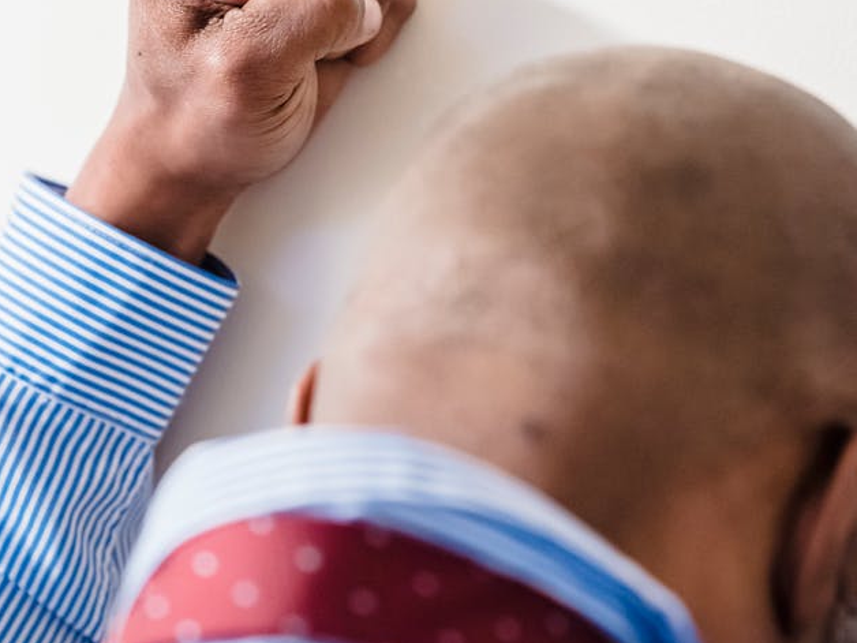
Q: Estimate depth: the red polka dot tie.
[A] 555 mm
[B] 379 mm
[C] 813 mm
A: A
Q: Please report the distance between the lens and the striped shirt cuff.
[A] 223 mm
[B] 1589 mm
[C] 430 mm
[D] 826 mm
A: D
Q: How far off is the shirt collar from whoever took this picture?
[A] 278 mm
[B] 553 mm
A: B
